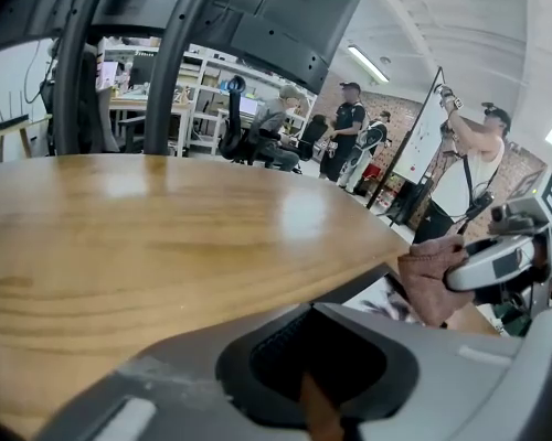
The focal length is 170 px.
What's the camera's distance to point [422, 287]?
10.7 centimeters
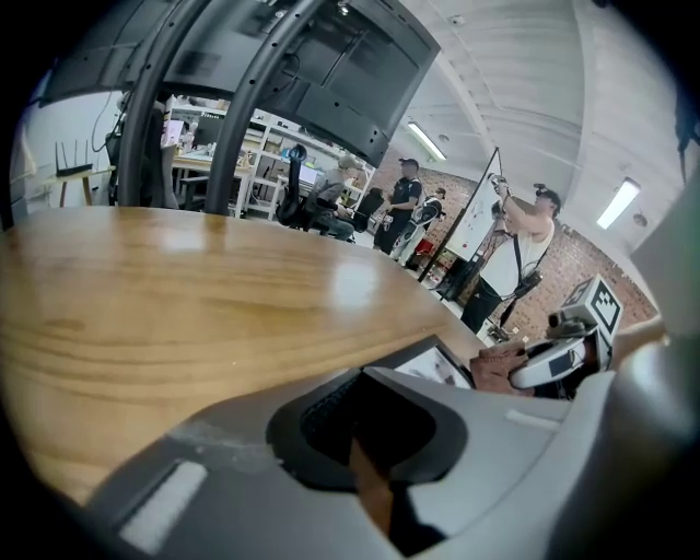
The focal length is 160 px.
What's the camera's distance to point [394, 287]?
30.7 centimeters
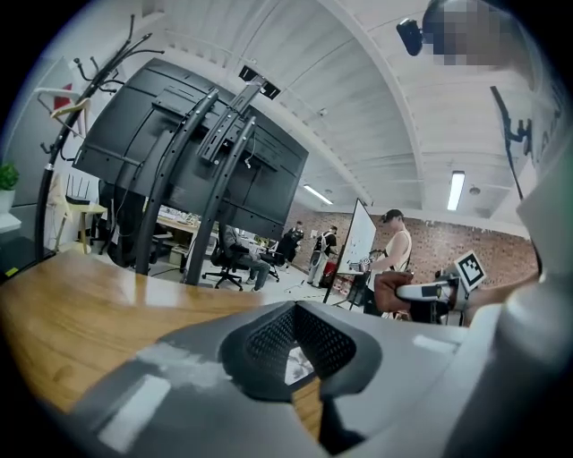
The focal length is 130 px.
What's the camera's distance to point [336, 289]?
323.0 centimeters
